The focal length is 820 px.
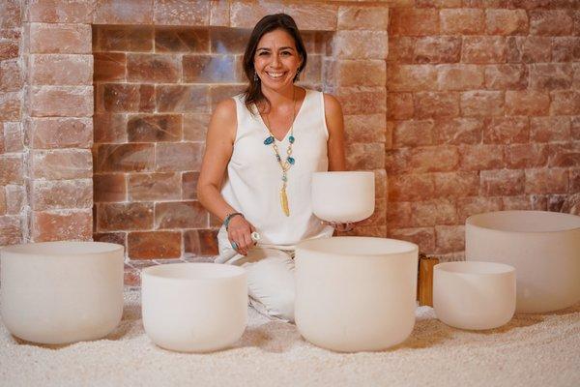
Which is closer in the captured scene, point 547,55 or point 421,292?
point 421,292

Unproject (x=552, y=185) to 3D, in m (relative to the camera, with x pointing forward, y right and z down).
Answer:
(4.44, 1.41, -0.04)

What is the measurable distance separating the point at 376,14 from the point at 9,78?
1.67m

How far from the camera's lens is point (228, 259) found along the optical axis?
2994 mm

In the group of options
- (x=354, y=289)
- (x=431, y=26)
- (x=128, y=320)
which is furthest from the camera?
(x=431, y=26)

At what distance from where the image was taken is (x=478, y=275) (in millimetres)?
2688

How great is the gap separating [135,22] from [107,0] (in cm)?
15

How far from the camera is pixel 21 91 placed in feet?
12.0

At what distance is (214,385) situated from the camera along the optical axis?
2188 millimetres

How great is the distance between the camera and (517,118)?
434 centimetres

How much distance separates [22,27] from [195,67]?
78 cm

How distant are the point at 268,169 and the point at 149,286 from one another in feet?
2.82

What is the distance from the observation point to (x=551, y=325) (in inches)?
111

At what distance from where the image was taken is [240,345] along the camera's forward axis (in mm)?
2572

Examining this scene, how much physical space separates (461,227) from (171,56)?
1.73 meters

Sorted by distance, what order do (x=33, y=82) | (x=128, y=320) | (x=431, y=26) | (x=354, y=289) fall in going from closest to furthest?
1. (x=354, y=289)
2. (x=128, y=320)
3. (x=33, y=82)
4. (x=431, y=26)

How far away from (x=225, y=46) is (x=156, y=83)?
0.37 metres

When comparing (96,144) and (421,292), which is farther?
(96,144)

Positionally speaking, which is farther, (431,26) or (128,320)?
(431,26)

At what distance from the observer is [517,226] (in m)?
3.32

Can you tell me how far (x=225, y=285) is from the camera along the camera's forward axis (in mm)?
2416

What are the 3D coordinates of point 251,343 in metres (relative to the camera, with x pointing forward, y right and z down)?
(2.61, -0.12, 0.48)

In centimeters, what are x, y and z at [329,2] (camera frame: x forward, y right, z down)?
(371, 18, -86)
